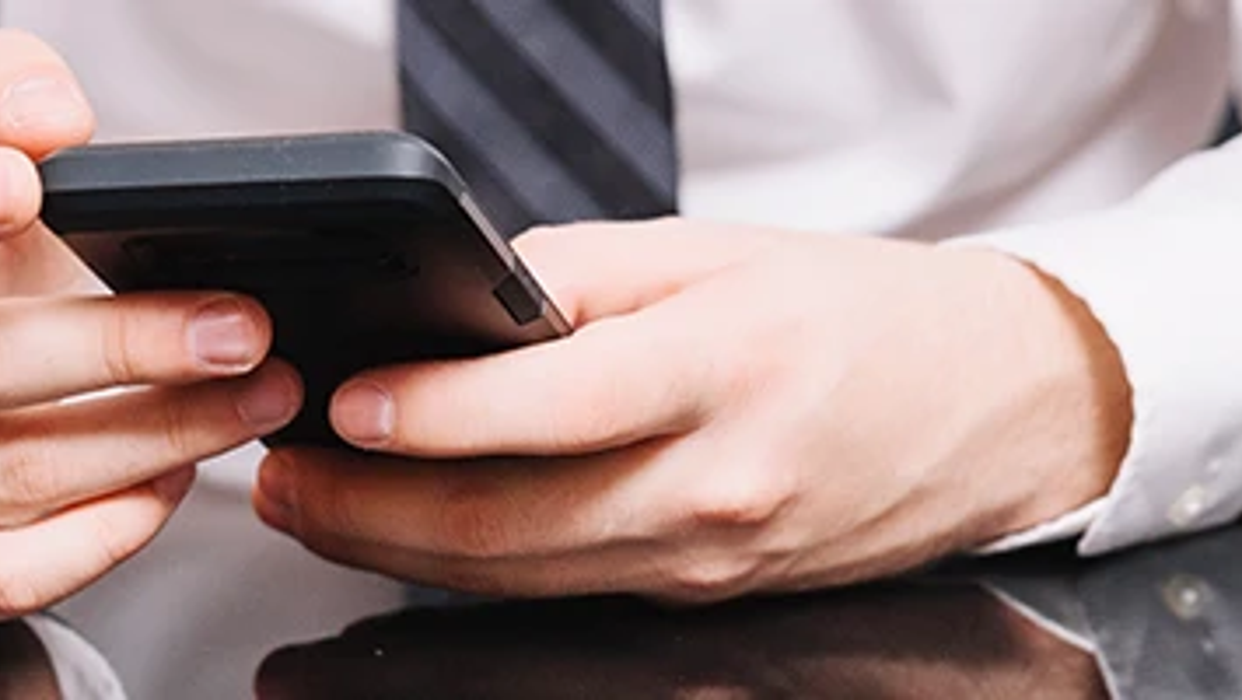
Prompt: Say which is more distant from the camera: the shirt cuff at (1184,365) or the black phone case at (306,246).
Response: It's the shirt cuff.

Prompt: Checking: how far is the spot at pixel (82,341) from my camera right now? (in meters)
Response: 0.700 m.

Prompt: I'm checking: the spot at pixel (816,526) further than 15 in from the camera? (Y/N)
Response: Y

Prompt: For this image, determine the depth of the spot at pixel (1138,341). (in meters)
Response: It's about 0.851 m away.

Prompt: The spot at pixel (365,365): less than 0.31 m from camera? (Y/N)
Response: N

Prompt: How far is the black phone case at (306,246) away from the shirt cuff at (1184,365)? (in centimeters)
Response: Approximately 27.6 cm.

